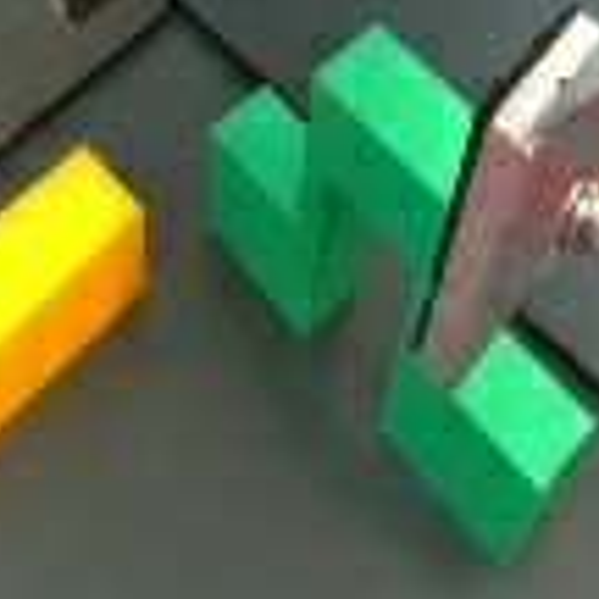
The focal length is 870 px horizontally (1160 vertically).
(1) Which sits further from the lens, point (135, 8) or point (518, 485)?
Solution: point (135, 8)
(2) Check if point (291, 13) is closer to camera than the green stepped block at (396, 174).
Solution: no
(3) does the camera sit more than 50 centimeters from point (24, 574)
Solution: no
(4) nearer the camera? point (291, 180) or point (424, 224)
Solution: point (424, 224)
